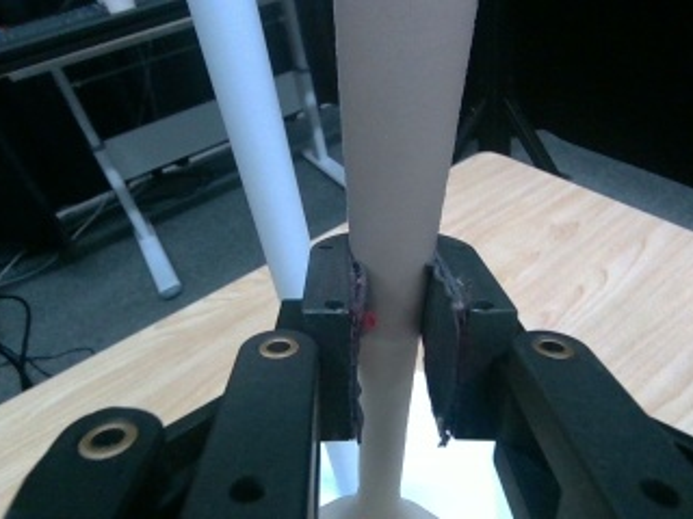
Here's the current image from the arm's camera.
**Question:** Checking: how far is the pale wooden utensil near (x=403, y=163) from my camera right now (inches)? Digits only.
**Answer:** 2.9

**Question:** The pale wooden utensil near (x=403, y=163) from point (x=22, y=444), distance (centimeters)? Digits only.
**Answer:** 47.6

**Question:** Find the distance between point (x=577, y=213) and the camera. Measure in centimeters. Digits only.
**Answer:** 52.2

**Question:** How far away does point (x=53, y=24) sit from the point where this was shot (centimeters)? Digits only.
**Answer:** 122.8

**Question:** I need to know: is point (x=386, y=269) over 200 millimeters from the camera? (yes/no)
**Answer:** No.

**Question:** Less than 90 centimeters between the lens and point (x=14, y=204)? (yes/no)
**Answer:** No.

